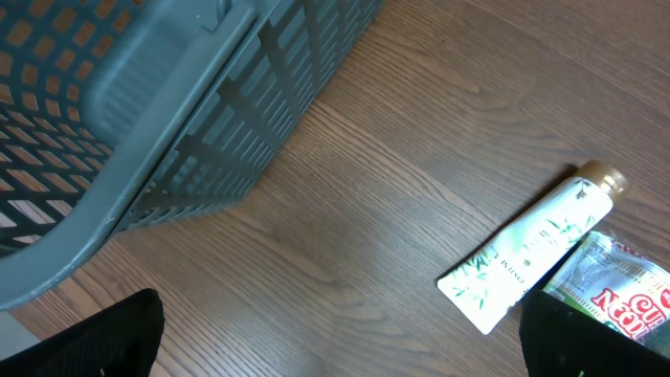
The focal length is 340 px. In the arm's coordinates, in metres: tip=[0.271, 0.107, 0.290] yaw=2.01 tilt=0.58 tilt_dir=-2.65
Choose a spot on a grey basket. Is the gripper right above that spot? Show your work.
Grey basket: at (112, 110)
Where the gripper would land: (343, 250)
Error right in the picture ≈ -0.276 m
Error up in the picture ≈ 0.161 m
Picture right, in the arm's axes = (cos(yaw), sin(yaw)) = (cos(2.01), sin(2.01)) = (-0.425, 0.905)
Picture up, in the arm's axes = (-sin(yaw), cos(yaw)) = (-0.905, -0.425)
Move = error right · picture right + error up · picture up = -0.276 · (-0.425, 0.905) + 0.161 · (-0.905, -0.425) = (-0.028, -0.318) m
Target = tip + move = (0.271, 0.107) + (-0.028, -0.318) = (0.243, -0.211) m
Length of the move = √((-0.028)² + (-0.318)²) = 0.319 m
Lined up (within 0.02 m)? 0.319 ≥ 0.02, so no
